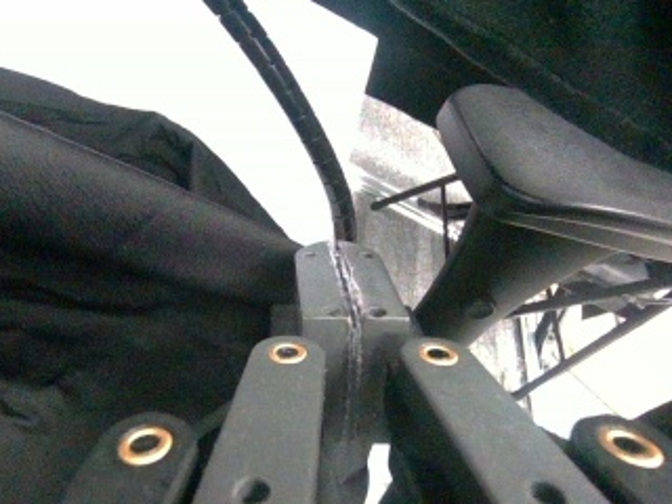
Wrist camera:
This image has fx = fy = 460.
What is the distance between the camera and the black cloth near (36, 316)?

5.5 inches

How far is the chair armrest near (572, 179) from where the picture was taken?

9.3 inches

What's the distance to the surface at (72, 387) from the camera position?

5.4 inches

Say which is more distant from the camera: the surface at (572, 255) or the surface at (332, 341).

the surface at (572, 255)

